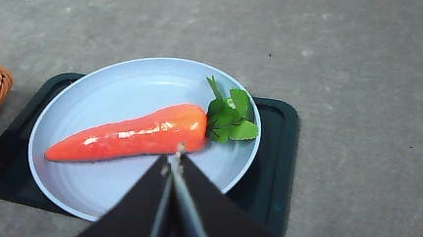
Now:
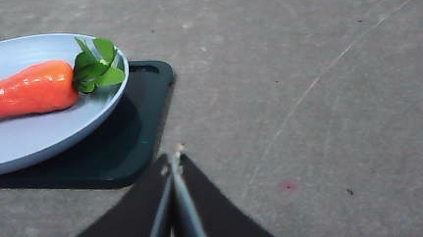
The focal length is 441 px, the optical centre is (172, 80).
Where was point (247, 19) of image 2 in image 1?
[374, 53]
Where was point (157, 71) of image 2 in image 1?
[282, 116]
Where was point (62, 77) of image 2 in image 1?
[196, 125]
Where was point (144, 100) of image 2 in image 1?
[271, 151]
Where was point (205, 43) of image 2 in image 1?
[328, 81]
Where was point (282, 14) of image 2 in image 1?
[413, 52]
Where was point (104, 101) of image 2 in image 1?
[231, 148]
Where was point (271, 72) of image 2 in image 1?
[404, 134]
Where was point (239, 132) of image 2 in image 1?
[373, 209]
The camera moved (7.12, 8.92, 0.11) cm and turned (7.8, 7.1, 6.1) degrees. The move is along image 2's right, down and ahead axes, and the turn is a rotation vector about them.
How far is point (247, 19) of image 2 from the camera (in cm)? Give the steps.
Same point in image 1: (374, 53)
Lens distortion: small
Without the rotation = (374, 53) rotated by (-7.8, -7.1, -6.1) degrees = (310, 95)
Shift in y = 95 - 19 = 76 px
Pixels from centre = 95 - 80 = 15 px
Depth = (focal length * move down - pixels from centre * move ahead) / shift = (441 * 8.92 - 15 * 0.11) / 76 = (3933.72 - 1.65) / 76 = 3932.07 / 76 = 51.7 cm
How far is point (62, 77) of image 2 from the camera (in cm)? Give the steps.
Same point in image 1: (196, 125)
Lens distortion: small
Without the rotation = (196, 125) rotated by (-7.8, -7.1, -6.1) degrees = (149, 187)
Shift in y = 187 - 77 = 110 px
Pixels from centre = 187 - 80 = 107 px
Depth = (focal length * move down - pixels from centre * move ahead) / shift = (441 * 8.92 - 107 * 0.11) / 110 = (3933.72 - 11.77) / 110 = 3921.95 / 110 = 35.7 cm
